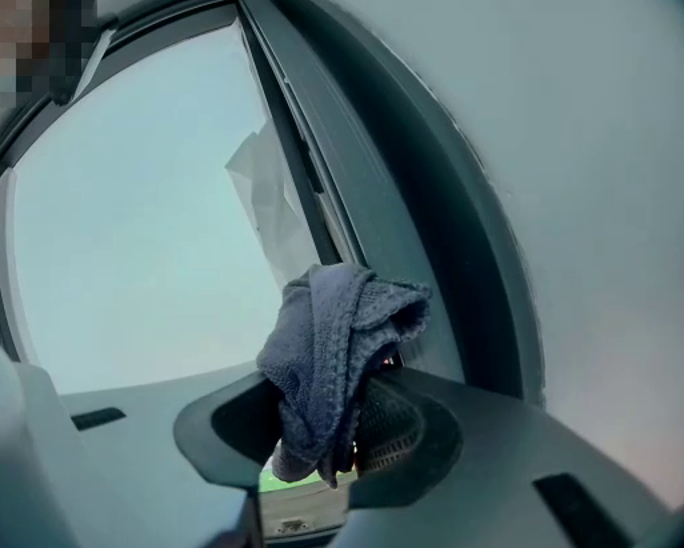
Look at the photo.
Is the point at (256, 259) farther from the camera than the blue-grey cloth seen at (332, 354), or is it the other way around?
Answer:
the point at (256, 259)
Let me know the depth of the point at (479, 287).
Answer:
3.3 inches
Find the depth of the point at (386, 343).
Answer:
2.8 inches
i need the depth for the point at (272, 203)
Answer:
7.1 inches
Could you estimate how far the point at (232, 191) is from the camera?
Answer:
9.3 inches
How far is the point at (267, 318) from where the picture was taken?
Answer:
9.8 inches
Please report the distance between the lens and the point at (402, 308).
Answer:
3.0 inches
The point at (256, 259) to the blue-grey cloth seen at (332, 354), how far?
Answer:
8.2 inches
